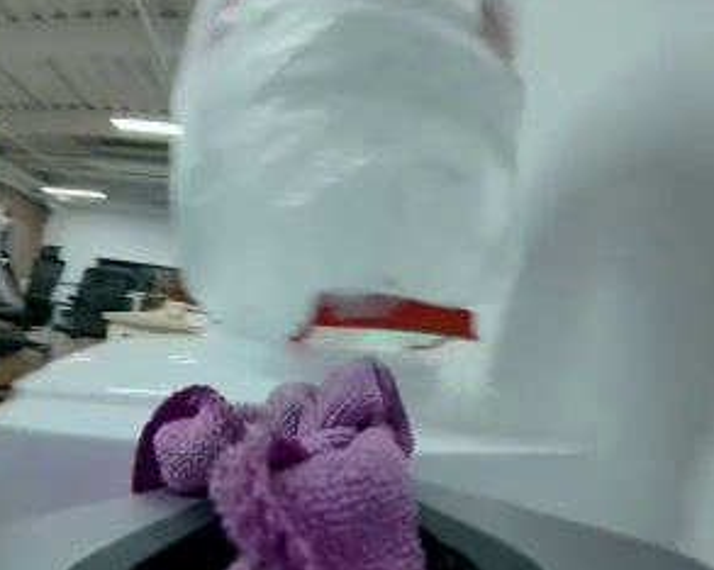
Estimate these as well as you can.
i need the depth for point (315, 541)
Use metres. Answer: 0.061 m.
Work out how far point (322, 498) is from the camera's viewpoint. Use metres. Answer: 0.065 m.
the depth at point (59, 520)? Use metres. Answer: 0.056 m.
What distance separates point (127, 537) from the camera? Use metres. Answer: 0.056 m.
Is point (79, 42) in front of point (293, 471), as seen from the camera? True or false? Answer: False.
